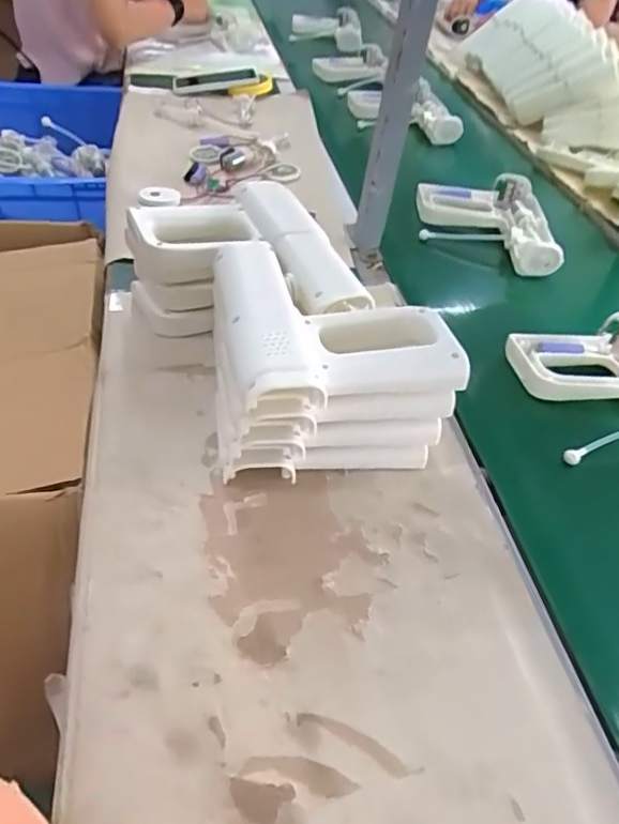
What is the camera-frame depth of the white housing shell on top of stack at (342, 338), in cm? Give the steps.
Edge pixels: (216, 333), (436, 312)
True size parallel to the image plane: about 19.2 cm
Apparent size = sqrt((436 - 216)^2 + (333 - 312)^2) = 221 px
Focal length: about 590 px
Depth = focal length * true size / apparent size = 590 * 19.2 / 221 = 51.3 cm
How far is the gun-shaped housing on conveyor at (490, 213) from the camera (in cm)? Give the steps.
Edge pixels: (418, 236), (553, 236)
True size parallel to the image plane: about 19.9 cm
Apparent size = 553 - 418 = 135 px
Depth = focal length * true size / apparent size = 590 * 19.9 / 135 = 87.0 cm
